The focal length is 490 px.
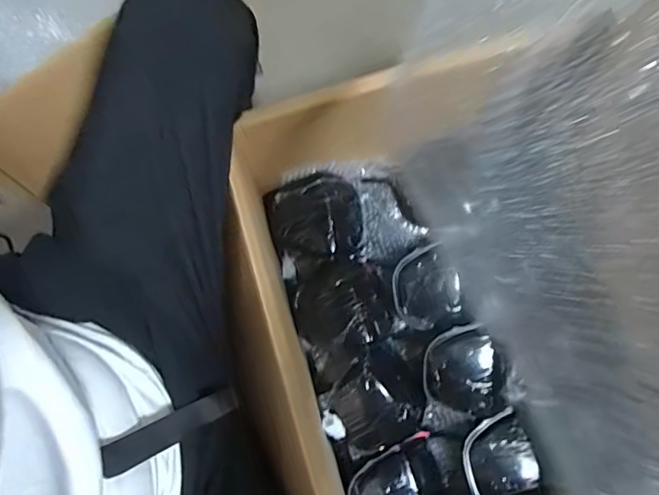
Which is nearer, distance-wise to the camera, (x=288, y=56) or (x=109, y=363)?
(x=109, y=363)

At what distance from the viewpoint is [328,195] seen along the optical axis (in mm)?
674

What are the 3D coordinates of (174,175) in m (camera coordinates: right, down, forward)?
(-0.150, -0.069, 0.476)

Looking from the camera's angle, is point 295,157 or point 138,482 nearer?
point 138,482

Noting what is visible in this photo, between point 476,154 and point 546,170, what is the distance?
0.093 metres

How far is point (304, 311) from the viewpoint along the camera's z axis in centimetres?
64.7

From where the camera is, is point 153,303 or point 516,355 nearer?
point 153,303

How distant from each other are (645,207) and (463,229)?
8.99 inches

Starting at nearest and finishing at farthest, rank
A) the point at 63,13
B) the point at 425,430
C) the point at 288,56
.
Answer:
1. the point at 63,13
2. the point at 425,430
3. the point at 288,56

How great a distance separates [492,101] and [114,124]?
0.458 meters

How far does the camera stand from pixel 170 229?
50.8 centimetres

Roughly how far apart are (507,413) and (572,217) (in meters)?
0.272

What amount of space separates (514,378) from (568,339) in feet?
0.298

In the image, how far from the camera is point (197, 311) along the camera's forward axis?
21.50 inches

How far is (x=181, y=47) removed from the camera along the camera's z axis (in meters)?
0.388

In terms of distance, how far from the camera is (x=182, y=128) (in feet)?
1.457

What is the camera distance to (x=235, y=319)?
1.767 ft

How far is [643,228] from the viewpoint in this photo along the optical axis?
1.987 feet

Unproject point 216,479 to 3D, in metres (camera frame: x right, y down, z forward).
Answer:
(-0.114, 0.234, 0.496)

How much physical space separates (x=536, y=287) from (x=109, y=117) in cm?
57.4

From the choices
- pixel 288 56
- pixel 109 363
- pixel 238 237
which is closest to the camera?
pixel 109 363

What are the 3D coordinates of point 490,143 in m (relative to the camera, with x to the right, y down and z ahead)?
(0.219, -0.142, 0.670)

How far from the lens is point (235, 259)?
518 millimetres
